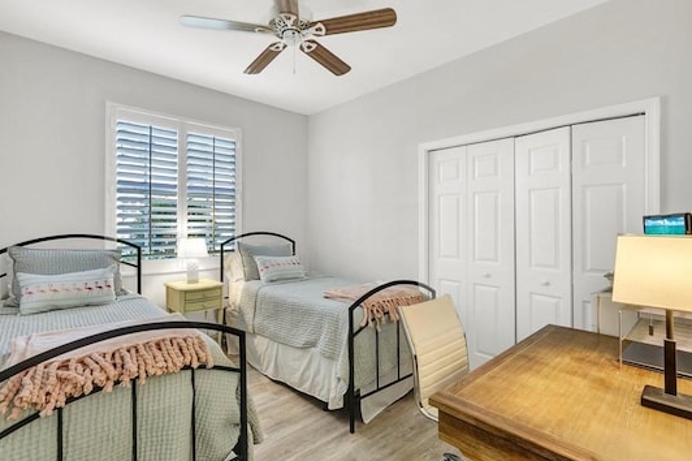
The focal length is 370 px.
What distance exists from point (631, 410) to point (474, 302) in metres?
2.13

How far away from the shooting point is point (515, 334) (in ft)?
10.0

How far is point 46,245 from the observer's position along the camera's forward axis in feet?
9.29

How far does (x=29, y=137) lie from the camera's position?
275 cm

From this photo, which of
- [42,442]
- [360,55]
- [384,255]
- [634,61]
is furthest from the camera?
[384,255]

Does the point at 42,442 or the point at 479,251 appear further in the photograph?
the point at 479,251

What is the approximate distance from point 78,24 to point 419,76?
2.85 meters

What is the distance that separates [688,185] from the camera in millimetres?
2271

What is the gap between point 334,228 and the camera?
14.7 feet

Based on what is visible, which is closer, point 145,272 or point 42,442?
point 42,442

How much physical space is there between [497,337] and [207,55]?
11.2 feet

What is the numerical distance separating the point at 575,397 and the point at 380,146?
3.07 meters

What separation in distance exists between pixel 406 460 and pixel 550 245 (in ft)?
5.99

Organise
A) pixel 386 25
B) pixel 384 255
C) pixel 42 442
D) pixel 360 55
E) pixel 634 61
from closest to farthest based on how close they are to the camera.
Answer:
1. pixel 42 442
2. pixel 386 25
3. pixel 634 61
4. pixel 360 55
5. pixel 384 255

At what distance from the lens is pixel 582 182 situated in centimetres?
270

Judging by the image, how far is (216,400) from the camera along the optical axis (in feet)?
5.36

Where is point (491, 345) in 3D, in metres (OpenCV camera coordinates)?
(1.21, 0.97, 3.21)

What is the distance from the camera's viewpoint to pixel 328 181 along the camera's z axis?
4588mm

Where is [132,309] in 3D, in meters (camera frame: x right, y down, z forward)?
(-1.43, 0.52, 2.36)

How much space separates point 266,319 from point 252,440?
52.6 inches

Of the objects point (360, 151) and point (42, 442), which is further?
point (360, 151)

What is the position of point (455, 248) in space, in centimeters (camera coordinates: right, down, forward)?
(99, 16, 343)

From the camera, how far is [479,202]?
3.26m
